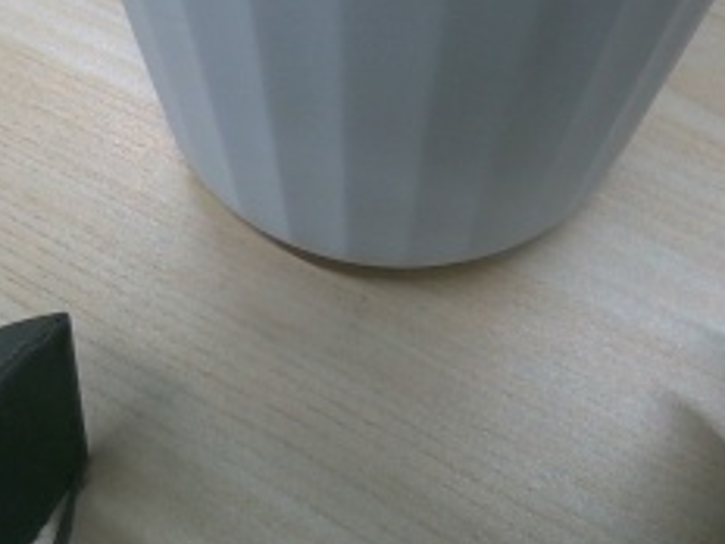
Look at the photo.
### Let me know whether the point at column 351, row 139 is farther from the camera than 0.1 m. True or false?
false

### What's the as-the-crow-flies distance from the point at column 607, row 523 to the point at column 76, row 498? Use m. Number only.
0.076

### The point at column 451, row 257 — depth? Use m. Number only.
0.104

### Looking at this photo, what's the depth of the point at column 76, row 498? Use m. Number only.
0.096

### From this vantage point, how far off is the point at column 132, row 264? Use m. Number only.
0.114

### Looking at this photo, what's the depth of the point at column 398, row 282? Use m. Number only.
0.113

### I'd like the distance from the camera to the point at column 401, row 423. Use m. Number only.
0.101

